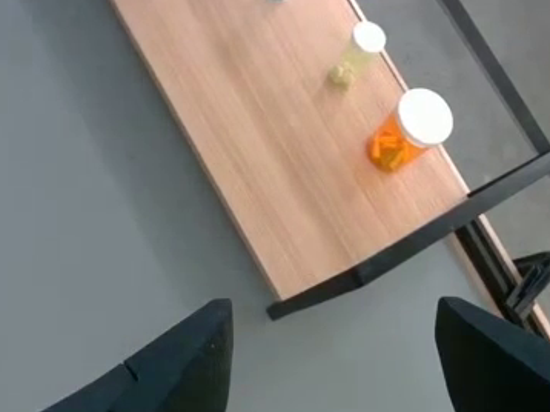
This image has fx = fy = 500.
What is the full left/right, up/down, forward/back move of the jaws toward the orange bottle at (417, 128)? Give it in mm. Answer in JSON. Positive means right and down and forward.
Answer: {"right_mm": 76, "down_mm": -5, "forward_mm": 272}
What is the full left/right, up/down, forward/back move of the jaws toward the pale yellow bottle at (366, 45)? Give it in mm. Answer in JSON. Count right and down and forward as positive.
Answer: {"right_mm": 41, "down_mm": -61, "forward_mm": 306}
